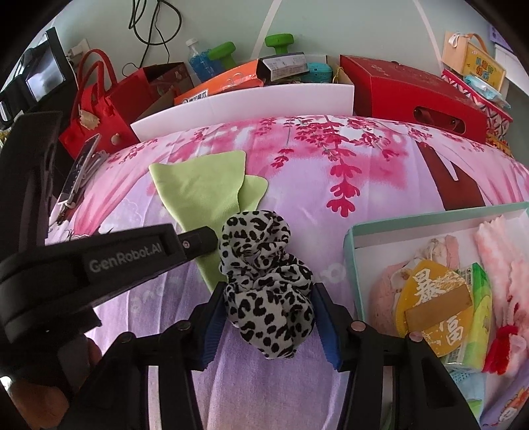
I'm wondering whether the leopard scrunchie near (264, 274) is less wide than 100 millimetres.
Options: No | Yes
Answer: Yes
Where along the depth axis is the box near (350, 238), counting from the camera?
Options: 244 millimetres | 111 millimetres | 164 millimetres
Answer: 111 millimetres
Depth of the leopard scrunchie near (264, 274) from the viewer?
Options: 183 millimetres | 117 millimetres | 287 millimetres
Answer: 117 millimetres
